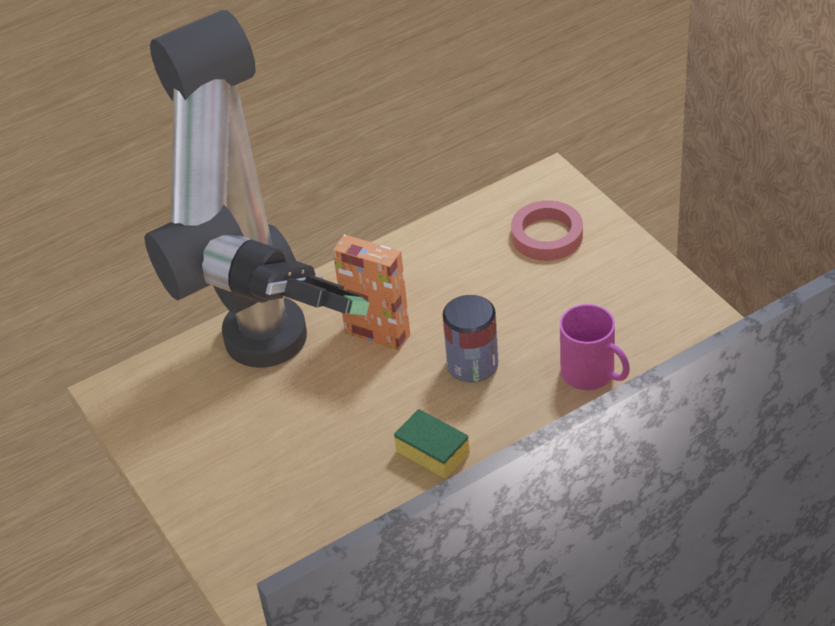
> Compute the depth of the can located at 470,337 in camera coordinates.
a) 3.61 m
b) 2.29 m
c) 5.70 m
b) 2.29 m
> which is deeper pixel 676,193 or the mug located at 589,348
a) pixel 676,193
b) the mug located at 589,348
a) pixel 676,193
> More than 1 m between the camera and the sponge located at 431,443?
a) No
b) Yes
b) Yes
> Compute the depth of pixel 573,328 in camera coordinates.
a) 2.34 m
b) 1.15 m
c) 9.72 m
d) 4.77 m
a) 2.34 m
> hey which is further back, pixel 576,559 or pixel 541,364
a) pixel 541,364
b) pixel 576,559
a) pixel 541,364
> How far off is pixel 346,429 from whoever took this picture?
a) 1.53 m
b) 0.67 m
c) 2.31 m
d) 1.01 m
c) 2.31 m
